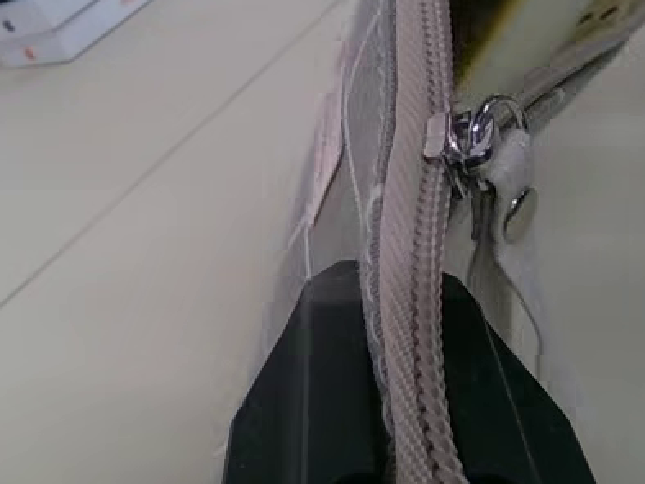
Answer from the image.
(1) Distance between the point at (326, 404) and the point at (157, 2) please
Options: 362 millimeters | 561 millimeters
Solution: 561 millimeters
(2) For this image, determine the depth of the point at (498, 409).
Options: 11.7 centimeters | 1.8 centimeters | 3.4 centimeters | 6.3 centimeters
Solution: 6.3 centimeters
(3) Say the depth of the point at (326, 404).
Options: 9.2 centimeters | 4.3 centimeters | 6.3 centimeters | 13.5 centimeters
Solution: 6.3 centimeters
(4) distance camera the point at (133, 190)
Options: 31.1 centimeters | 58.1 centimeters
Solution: 31.1 centimeters
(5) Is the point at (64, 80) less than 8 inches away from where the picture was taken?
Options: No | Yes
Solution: No
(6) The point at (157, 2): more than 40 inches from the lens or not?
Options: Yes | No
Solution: No
